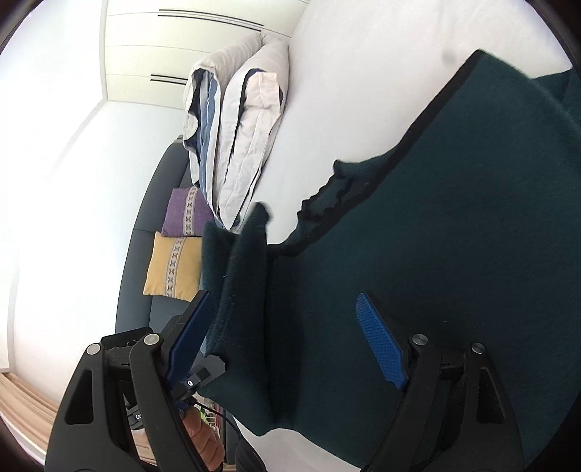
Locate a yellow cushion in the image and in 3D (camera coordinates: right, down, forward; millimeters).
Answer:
(174, 269), at (-695, 193, 1289)

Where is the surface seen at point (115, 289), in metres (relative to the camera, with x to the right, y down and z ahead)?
(-1.452, 0.433, 1.494)

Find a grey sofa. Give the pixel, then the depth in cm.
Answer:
(145, 232), 150.1 cm

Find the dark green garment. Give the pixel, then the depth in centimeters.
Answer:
[453,225], 10.3 centimeters

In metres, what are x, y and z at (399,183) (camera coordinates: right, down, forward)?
(0.084, -0.041, 0.149)

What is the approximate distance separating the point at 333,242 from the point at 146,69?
297.1 centimetres

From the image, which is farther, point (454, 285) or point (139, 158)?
point (139, 158)

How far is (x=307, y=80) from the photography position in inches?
17.63

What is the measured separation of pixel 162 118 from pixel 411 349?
3.010 metres

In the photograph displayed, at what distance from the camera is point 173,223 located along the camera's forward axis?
1.435 m

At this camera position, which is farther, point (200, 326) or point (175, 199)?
point (175, 199)

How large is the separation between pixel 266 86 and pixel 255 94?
46 mm

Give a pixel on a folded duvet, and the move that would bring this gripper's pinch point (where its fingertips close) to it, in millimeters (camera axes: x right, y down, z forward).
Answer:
(251, 120), offset (-103, -380, 463)

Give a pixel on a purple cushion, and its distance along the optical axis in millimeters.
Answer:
(183,212), 1439 millimeters

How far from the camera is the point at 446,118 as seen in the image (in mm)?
111

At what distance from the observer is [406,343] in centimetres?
6.8

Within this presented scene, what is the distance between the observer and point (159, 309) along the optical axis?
1.356 meters

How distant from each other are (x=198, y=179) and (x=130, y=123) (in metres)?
2.021

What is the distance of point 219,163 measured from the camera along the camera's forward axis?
2.561 feet

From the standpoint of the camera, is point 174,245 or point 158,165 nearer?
point 174,245

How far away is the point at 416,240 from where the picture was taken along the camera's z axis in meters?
0.126

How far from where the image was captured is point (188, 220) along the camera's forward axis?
55.98 inches
